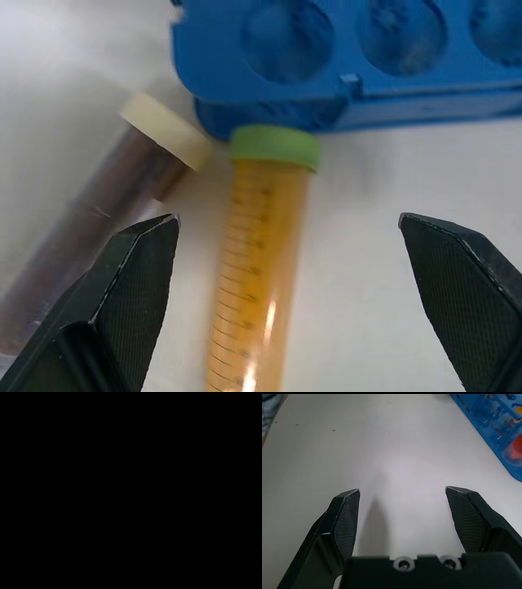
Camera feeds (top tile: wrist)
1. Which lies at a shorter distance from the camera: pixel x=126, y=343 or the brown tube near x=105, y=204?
Pixel x=126, y=343
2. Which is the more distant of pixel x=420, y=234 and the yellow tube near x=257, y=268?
The yellow tube near x=257, y=268
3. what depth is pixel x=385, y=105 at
Around 10.6 centimetres
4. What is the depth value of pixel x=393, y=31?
Around 10.6 centimetres
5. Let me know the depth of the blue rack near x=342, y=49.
Around 9.8 centimetres
